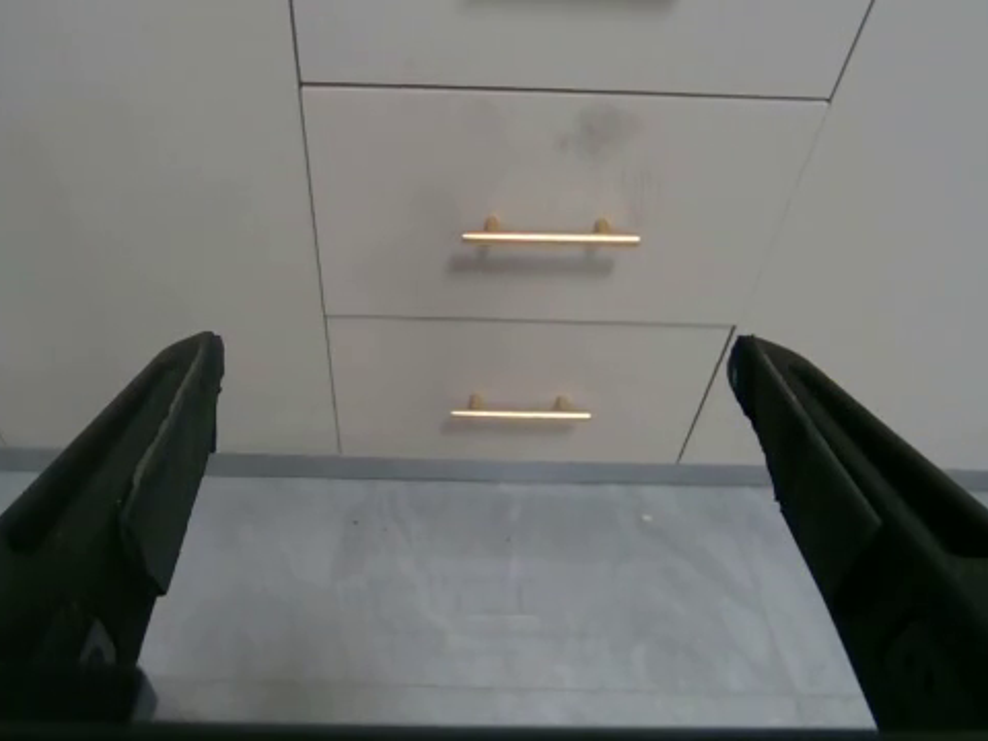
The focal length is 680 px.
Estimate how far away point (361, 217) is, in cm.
61.4
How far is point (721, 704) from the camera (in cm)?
71.4
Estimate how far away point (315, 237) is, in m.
0.630
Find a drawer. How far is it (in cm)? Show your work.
Pixel: (628, 371)
Endpoints: (336, 386), (703, 396)
Span in pixels = √((703 - 336)² + (396 - 386)²) = 367 px
Actual span ≈ 43.0 cm
Depth = focal length · actual span / span in pixels = 680 · 43.0 / 367 = 79.7 cm
